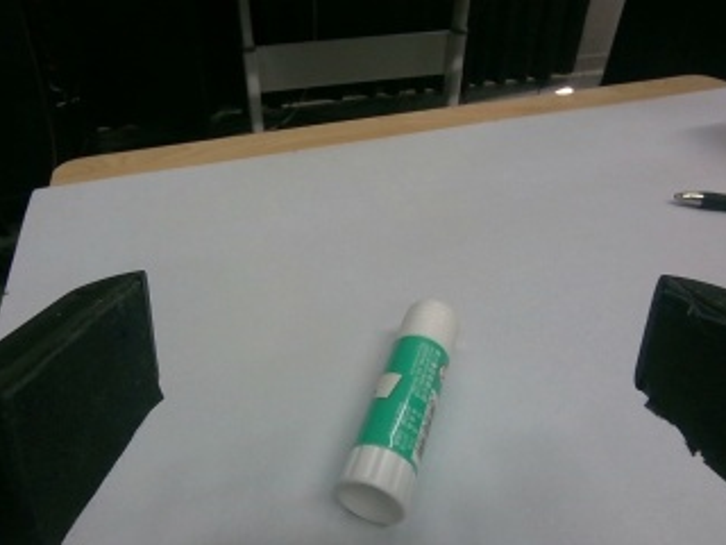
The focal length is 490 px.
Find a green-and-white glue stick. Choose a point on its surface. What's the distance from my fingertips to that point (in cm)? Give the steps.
Where the fingertips would meet: pixel (391, 306), depth ≈ 11.4 cm
Green-and-white glue stick: pixel (404, 409), depth ≈ 18.3 cm
Ahead = object depth − fingertip depth = 18.3 − 11.4 = 6.9 cm
Right of the fingertips ≈ 1.1 cm
Down from the fingertips ≈ 4.3 cm
Straight-line distance = √(ahead² + right² + down²) = √(6.9² + 1.1² + 4.3²) = 8.2 cm
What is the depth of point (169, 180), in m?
0.38
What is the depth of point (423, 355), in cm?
20.4
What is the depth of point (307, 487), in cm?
18.6
